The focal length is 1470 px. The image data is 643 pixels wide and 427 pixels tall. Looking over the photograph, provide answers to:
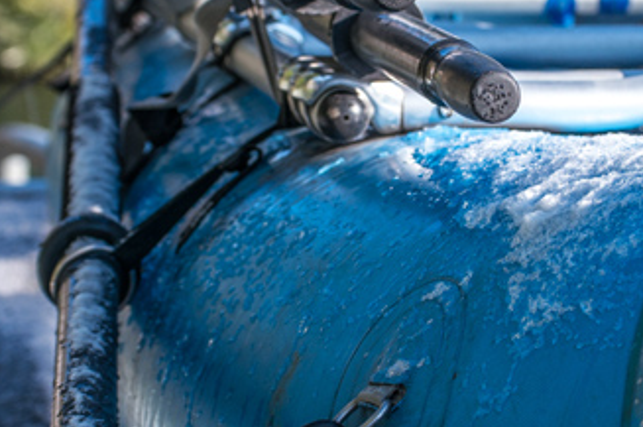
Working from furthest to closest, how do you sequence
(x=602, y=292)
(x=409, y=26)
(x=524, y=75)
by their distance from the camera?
(x=524, y=75) → (x=409, y=26) → (x=602, y=292)

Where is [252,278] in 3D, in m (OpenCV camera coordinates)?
(-0.07, 0.06, 1.47)

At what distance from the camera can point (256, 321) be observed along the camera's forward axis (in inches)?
55.6

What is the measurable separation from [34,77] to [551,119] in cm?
187

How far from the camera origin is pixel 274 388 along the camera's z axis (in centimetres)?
132

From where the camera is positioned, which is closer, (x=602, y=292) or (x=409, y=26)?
(x=602, y=292)

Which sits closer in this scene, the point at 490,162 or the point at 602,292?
the point at 602,292

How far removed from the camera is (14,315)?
329cm

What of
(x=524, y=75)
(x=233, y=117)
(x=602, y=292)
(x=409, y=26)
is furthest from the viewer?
(x=233, y=117)

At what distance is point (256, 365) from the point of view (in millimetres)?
1370

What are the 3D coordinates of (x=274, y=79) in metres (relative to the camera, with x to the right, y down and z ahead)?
(-0.05, -0.15, 1.63)

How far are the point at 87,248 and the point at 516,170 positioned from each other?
56 cm

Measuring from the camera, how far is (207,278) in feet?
5.11

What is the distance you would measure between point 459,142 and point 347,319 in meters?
0.25

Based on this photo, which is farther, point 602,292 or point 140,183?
point 140,183

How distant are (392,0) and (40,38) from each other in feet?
39.3

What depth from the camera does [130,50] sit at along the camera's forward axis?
2724mm

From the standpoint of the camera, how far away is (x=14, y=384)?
2.85 m

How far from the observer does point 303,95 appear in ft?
4.90

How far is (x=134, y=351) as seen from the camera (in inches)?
65.6

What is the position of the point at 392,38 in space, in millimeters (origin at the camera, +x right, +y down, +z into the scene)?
(62, -155, 1299)

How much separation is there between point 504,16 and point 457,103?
1462 mm

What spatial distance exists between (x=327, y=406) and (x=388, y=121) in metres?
0.37
